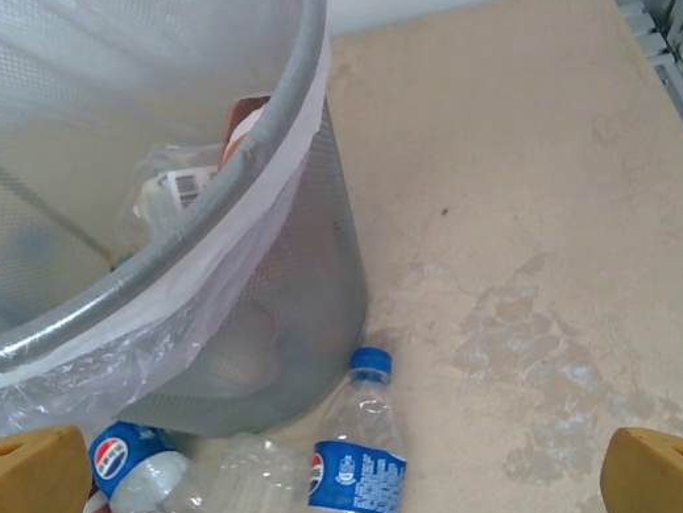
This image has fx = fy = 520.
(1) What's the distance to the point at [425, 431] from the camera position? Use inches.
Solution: About 14.9 inches.
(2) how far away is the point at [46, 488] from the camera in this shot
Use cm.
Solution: About 8.2 centimeters.
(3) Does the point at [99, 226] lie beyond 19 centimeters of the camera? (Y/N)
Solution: Y.
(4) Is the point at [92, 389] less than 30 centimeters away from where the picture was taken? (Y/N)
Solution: Y.
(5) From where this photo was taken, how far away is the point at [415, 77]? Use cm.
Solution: About 53.4 centimeters.
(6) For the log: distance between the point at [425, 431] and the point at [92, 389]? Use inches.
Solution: About 10.4 inches.
